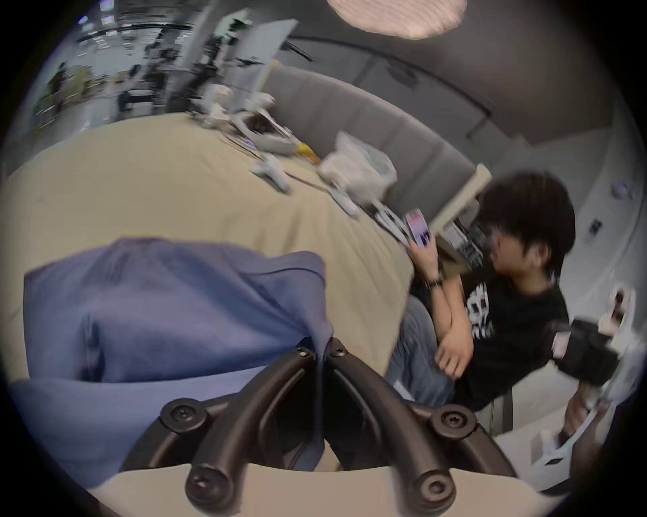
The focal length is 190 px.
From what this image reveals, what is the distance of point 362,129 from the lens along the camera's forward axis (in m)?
0.598

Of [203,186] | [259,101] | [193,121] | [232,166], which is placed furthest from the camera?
[259,101]

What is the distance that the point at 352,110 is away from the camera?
58.0 cm

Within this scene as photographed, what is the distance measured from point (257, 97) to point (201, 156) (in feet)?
1.764

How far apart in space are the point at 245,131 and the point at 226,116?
175 millimetres

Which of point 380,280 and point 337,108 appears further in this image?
point 337,108

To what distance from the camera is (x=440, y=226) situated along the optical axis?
2.003 feet

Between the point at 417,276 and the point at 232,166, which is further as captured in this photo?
the point at 417,276

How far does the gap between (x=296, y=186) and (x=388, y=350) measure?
40.4cm

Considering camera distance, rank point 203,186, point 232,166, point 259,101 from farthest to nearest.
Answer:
point 259,101 > point 232,166 > point 203,186

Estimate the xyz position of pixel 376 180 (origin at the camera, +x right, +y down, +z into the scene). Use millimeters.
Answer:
(170, -252, 565)

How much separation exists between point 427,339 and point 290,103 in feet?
3.355

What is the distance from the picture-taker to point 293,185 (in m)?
0.447

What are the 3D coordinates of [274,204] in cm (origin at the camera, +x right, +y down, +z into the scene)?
(-9.7, -10.8, 35.4)

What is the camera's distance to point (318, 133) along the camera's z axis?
682 mm

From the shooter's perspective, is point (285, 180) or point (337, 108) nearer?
point (285, 180)

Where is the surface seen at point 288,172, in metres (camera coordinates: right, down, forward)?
(-0.098, -0.243, 0.492)

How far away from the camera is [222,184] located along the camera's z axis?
318mm

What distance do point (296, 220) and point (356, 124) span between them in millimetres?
530

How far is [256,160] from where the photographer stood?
45.8 centimetres

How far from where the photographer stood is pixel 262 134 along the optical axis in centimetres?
50.7

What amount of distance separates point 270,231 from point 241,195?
0.341 feet

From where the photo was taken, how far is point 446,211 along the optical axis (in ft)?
1.907
